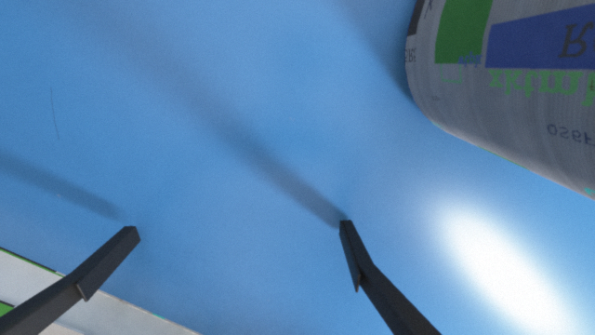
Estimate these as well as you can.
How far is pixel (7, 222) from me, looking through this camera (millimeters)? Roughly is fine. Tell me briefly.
Somewhere near 120 millimeters.
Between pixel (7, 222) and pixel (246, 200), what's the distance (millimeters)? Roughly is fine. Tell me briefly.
Roughly 130 millimeters.
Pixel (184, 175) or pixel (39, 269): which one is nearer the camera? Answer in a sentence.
The nearer one is pixel (184, 175).
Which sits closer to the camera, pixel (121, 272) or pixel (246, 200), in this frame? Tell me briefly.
Pixel (246, 200), I think.
